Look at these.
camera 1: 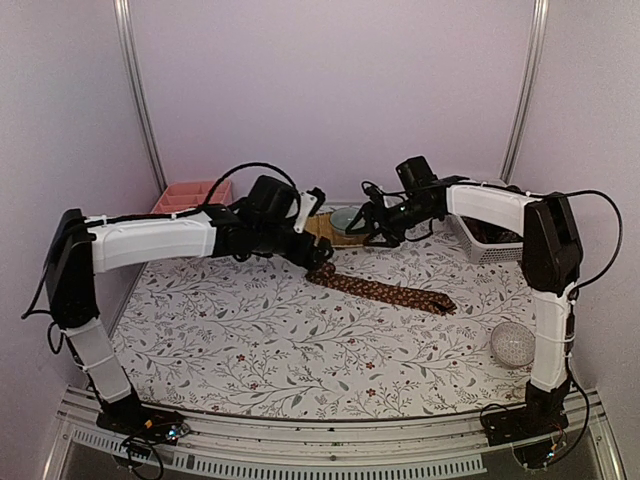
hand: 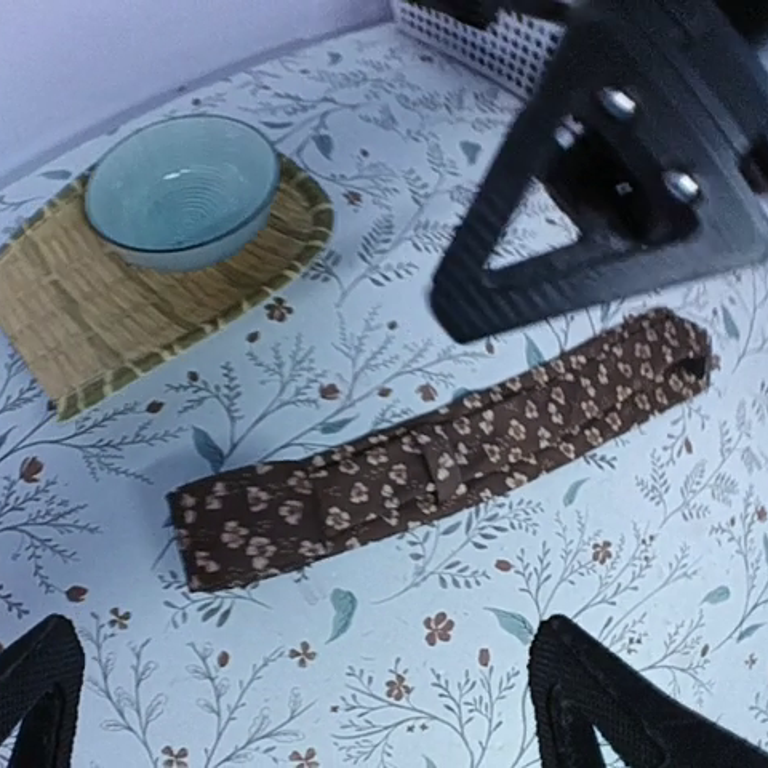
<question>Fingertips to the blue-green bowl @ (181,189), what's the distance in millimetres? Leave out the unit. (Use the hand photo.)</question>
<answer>298</answer>
